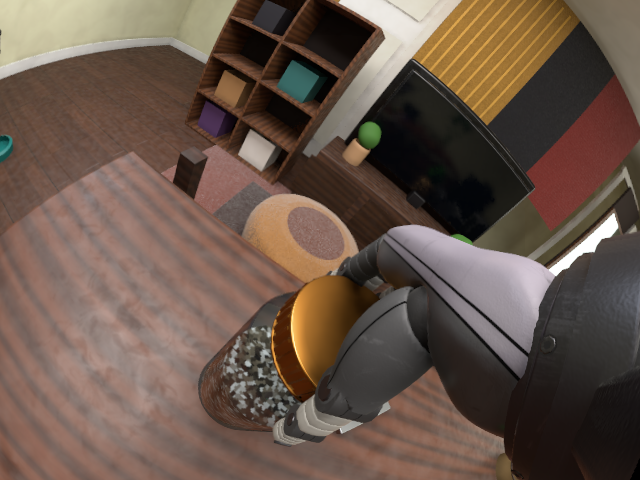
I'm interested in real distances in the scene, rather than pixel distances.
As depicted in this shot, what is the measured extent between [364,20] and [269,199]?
119.4 cm

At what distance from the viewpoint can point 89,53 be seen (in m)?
1.63

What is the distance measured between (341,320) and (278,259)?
41.98 inches

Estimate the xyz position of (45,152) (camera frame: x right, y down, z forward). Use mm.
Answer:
(-1712, -546, 911)

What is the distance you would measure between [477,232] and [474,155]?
2.127 ft

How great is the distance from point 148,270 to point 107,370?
0.17 metres

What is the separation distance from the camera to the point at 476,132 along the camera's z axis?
146.9 cm

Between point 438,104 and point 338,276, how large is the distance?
1776 mm

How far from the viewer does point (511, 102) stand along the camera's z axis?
1.48 m

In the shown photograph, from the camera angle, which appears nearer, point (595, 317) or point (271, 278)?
point (595, 317)

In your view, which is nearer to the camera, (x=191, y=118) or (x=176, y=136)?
(x=176, y=136)

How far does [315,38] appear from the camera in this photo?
1.51 metres

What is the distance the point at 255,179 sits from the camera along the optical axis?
185.4 cm

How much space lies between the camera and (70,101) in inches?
47.21

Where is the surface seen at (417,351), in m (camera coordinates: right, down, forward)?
(0.028, 0.032, 0.067)

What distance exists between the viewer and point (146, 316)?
12.35 inches

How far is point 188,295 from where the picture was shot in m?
0.38

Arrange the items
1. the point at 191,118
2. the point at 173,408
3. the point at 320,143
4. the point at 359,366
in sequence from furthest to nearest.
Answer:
1. the point at 320,143
2. the point at 191,118
3. the point at 173,408
4. the point at 359,366

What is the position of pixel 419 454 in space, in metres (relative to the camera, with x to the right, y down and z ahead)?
(0.208, 0.449, 0.390)

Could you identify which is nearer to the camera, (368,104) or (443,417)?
(443,417)

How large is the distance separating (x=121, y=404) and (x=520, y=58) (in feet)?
8.64

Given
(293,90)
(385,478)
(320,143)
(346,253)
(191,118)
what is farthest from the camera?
(320,143)

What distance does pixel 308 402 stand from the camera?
9.7 cm
